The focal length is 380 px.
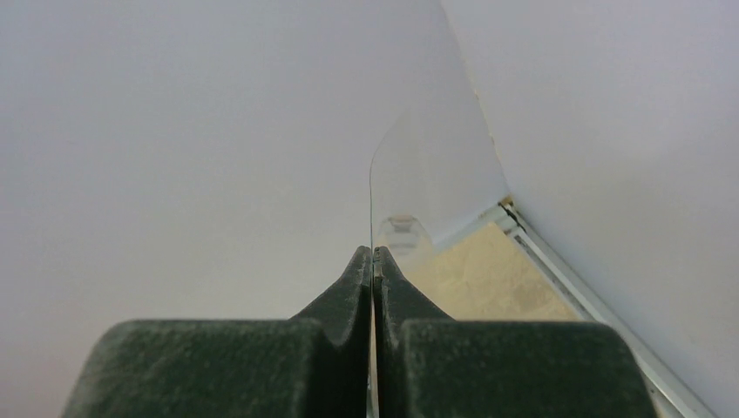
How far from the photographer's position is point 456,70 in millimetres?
498

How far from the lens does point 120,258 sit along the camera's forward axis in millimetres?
516

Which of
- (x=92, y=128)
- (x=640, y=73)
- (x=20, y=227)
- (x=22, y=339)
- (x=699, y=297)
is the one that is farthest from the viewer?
(x=22, y=339)

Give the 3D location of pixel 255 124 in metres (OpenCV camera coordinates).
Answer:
(-0.149, -0.113, 0.466)

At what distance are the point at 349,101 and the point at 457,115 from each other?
0.159 metres

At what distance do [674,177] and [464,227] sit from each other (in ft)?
1.387

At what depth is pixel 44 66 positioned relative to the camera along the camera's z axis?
1.242 ft

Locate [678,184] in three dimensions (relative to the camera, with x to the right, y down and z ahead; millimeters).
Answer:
(189, -20, 234)

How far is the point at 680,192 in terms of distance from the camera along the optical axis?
236 millimetres

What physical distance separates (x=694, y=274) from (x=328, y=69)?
40.6cm

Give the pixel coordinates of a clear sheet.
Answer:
(392, 210)

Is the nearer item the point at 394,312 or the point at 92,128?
the point at 394,312

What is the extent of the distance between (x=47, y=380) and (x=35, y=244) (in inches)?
11.12

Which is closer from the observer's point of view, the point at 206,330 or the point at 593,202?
the point at 206,330

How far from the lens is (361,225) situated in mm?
603

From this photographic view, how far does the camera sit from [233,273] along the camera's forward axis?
23.03 inches

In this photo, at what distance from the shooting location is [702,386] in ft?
1.161

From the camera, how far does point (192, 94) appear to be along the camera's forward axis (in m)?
0.429
